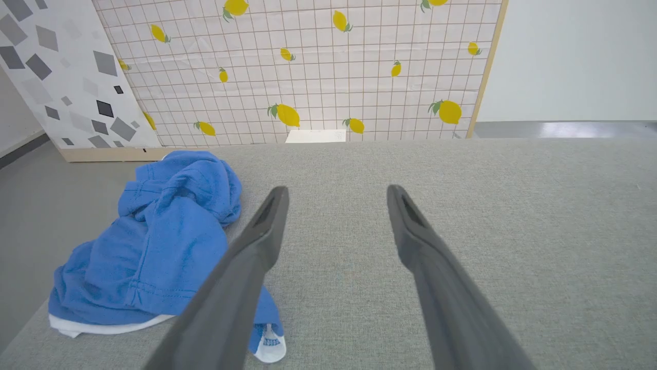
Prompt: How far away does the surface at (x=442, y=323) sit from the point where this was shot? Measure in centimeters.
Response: approximately 6.0 cm

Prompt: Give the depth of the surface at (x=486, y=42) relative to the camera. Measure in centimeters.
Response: approximately 74.2 cm

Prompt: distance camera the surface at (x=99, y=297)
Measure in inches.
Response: approximately 7.9 in

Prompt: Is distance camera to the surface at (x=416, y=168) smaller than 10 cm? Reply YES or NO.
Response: NO

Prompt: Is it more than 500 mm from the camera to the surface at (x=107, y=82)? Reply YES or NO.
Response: YES

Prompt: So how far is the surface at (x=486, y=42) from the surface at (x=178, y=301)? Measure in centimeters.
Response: approximately 95.5 cm

